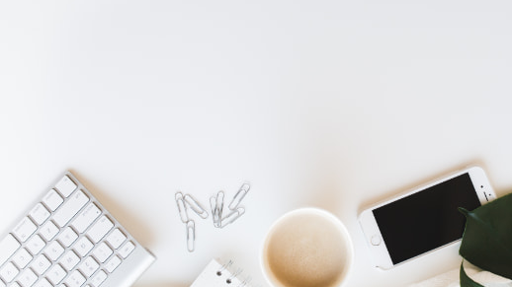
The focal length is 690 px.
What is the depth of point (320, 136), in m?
0.714
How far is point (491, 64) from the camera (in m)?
0.730
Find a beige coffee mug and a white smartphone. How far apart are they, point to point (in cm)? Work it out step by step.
Beige coffee mug: at (304, 259), depth ~ 65.9 cm
White smartphone: at (423, 217), depth ~ 71.2 cm
Offset in the image plane ~ 12.7 cm
Depth offset = 71.2 - 65.9 = 5.3 cm
Total distance = sqrt(offset in the image plane**2 + depth offset**2) = sqrt(12.7**2 + 5.3**2) = 13.8 cm
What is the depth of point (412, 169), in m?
0.720
